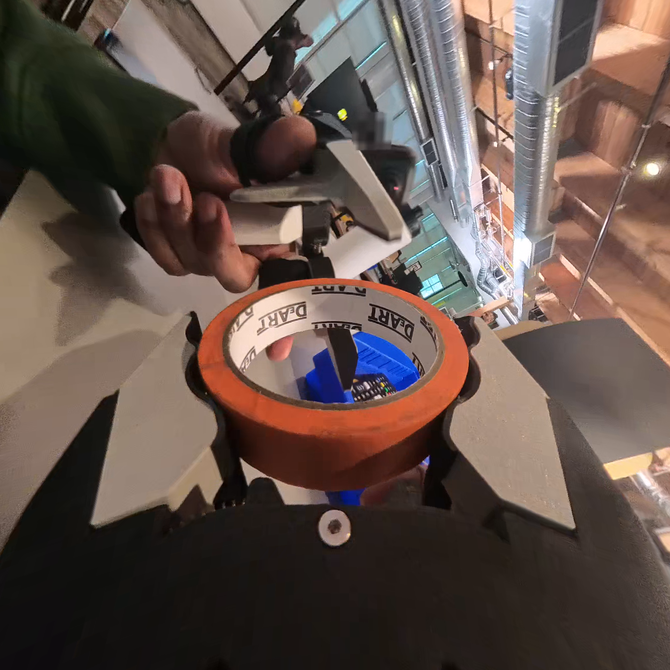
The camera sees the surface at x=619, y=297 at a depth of 374.9 centimetres.
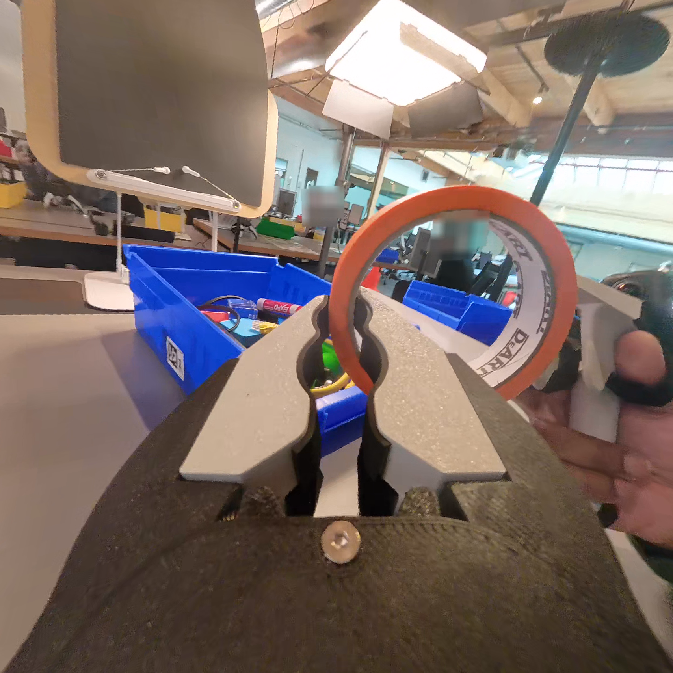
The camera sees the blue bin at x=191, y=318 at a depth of 25.2 centimetres.
